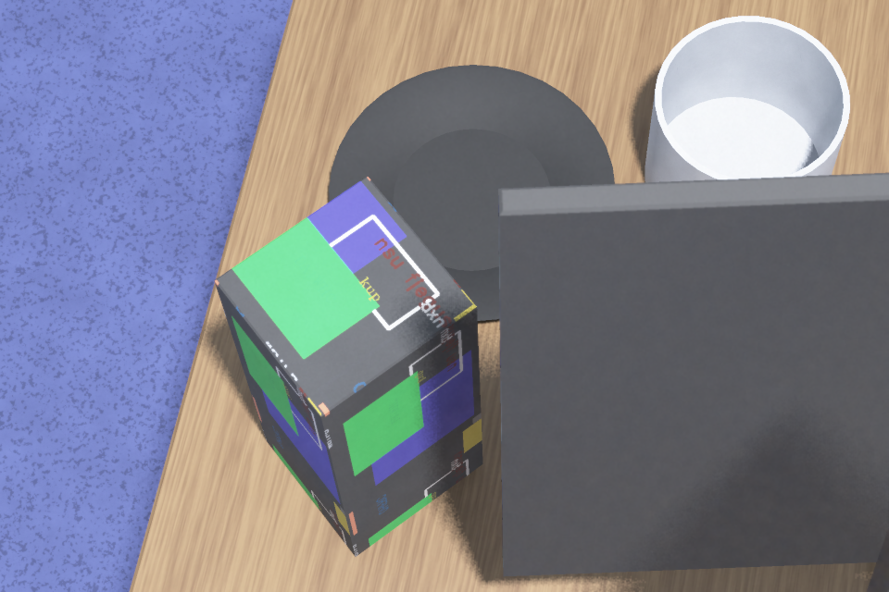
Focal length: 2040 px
Straight-line distance, the mug @ column 746, row 104 to the box @ column 359, row 363: 333 mm.
Along the camera's viewing axis, the box @ column 359, row 363 is 778 mm out.
The segment joining point column 870, row 166 and point column 686, row 14 has a length of 125 mm.
When the mug @ column 746, row 104 and point column 676, row 527 are compared by distance to the camera, the closer is point column 676, row 527.
The Euclidean distance from point column 32, row 111 to point column 531, row 100 measures 917 mm.
